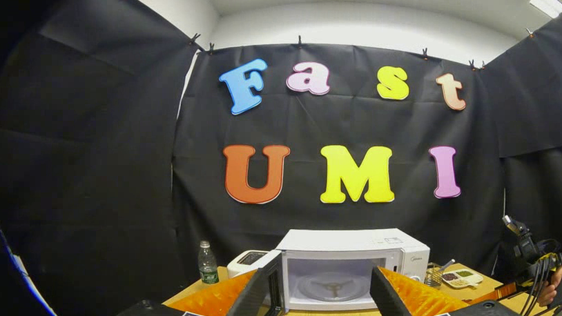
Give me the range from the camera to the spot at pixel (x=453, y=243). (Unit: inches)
It's 28.7 in away.
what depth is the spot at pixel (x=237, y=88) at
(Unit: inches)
I'd say 43.6 in.
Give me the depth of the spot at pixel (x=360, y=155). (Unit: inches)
Depth: 37.3 in.
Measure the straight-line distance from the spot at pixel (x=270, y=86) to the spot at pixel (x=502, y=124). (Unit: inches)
Just about 51.8 in.
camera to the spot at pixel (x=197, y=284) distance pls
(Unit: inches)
Approximately 24.0 in.
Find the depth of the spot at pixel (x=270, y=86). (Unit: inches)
That's 43.2 in.
